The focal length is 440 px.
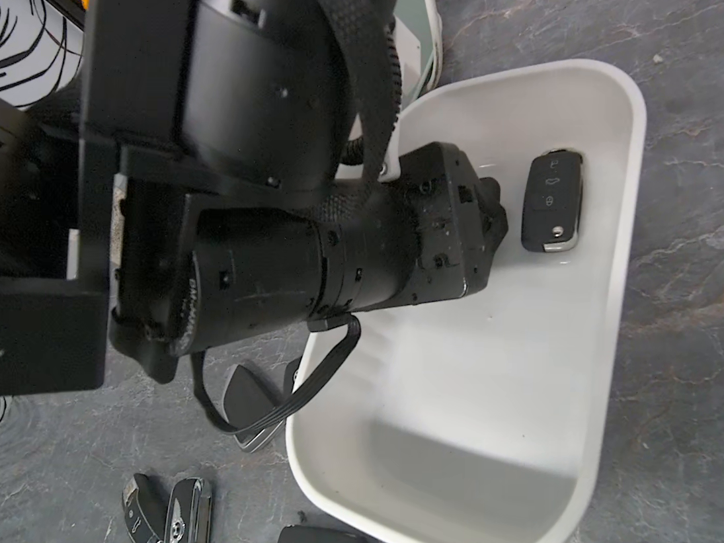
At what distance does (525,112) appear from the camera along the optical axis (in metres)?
0.274

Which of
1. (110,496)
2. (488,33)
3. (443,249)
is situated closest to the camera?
(443,249)

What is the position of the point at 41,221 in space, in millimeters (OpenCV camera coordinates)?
(-85, -12, 130)

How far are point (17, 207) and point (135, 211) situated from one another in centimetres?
2.6

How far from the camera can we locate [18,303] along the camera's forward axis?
4.65 inches

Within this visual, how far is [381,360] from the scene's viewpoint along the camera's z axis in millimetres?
295

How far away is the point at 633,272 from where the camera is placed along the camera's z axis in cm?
23.5

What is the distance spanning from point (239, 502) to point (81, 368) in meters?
0.239

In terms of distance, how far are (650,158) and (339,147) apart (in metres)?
0.224

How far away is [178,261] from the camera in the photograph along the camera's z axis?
0.137 m

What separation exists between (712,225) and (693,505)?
135 mm

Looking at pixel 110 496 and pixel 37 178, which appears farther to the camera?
pixel 110 496

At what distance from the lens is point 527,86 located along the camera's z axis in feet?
0.855

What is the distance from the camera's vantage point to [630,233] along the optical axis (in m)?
0.180

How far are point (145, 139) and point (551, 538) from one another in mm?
177

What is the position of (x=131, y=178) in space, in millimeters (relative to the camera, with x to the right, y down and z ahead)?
(-64, -24, 134)

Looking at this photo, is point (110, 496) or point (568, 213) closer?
point (568, 213)

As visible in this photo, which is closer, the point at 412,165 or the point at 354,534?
the point at 412,165

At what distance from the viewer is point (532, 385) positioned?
0.239 meters

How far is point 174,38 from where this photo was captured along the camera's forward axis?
0.371ft

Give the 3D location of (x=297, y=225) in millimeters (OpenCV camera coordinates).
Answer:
(-22, -15, 162)

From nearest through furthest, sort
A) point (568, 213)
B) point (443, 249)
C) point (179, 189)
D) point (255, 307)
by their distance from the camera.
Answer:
point (179, 189), point (255, 307), point (443, 249), point (568, 213)

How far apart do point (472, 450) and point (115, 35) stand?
229mm
